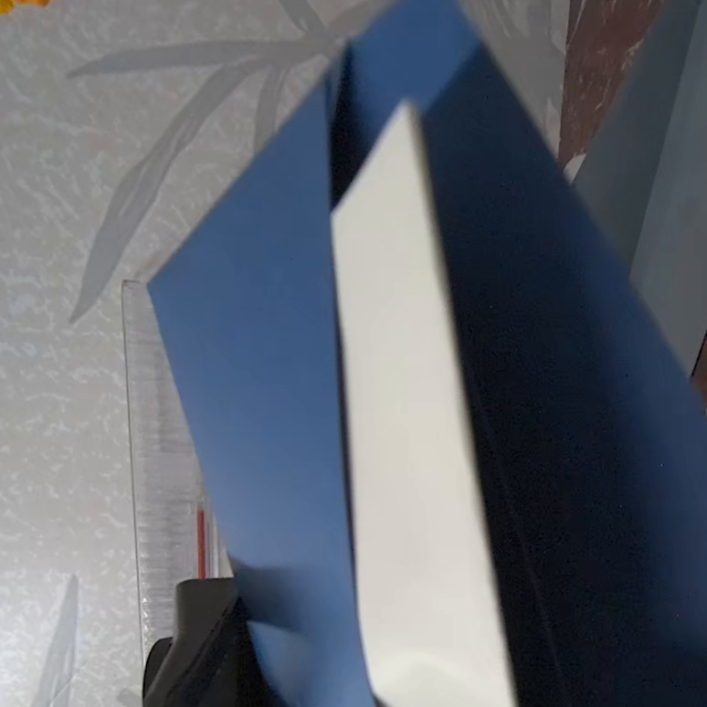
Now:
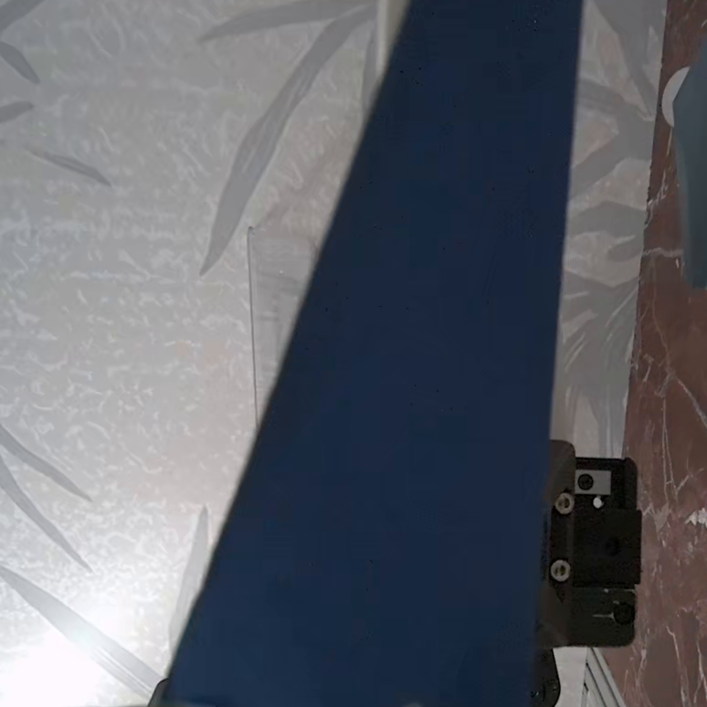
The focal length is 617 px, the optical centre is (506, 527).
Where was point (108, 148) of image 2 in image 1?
out of view
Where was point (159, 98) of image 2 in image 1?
[20, 133]
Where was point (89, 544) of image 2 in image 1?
out of view
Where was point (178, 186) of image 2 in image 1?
[43, 228]
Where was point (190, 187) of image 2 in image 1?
[57, 230]
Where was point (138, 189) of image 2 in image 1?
out of view
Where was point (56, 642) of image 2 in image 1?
out of view
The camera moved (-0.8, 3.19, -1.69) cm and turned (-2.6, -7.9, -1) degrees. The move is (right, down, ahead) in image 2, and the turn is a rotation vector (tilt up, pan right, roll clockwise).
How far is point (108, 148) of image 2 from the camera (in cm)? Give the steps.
In image 1: out of view, so can't triangulate
Depth by eye ~ 58.9 cm
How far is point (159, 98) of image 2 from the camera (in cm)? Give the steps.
In image 1: (20, 133)
Lens distortion: small, but non-square pixels can throw off triangulation
Depth by eye ~ 58.0 cm
